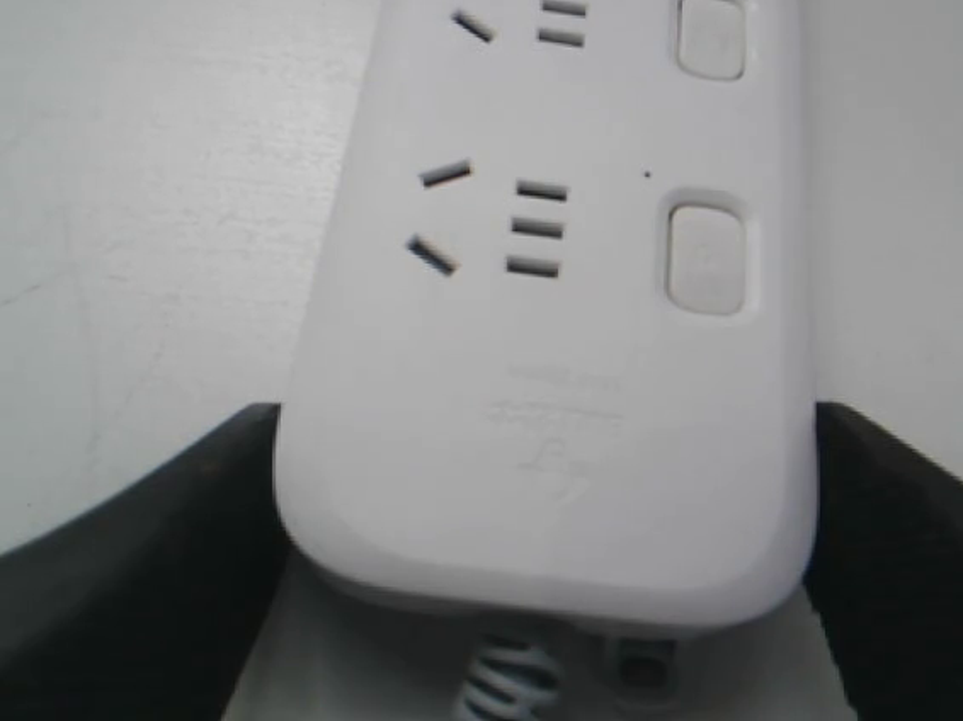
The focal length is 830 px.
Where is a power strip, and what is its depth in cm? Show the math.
Pixel: (545, 332)
Opposite edges: (320, 267), (802, 267)
Size in the image = 802 − 320 = 482 px
True size ≈ 6.8 cm
Depth = focal length × true size ÷ size in the image = 830 × 6.8 ÷ 482 = 11.7 cm
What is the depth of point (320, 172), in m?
0.154
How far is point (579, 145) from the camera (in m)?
0.123
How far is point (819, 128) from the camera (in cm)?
16.7
